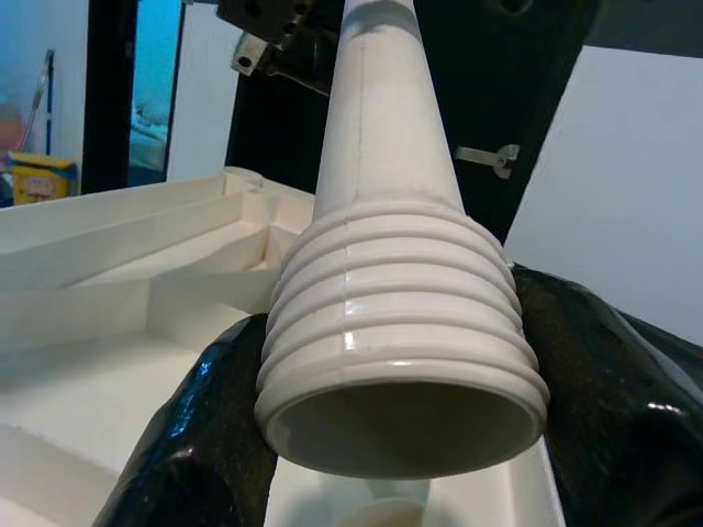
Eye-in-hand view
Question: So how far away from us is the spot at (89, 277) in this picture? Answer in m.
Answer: 0.278

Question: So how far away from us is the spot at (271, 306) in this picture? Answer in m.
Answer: 0.082

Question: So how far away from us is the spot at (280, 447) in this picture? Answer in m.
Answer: 0.073

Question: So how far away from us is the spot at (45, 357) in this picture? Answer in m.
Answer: 0.209

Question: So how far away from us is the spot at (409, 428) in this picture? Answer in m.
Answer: 0.083

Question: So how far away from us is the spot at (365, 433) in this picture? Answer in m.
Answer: 0.083

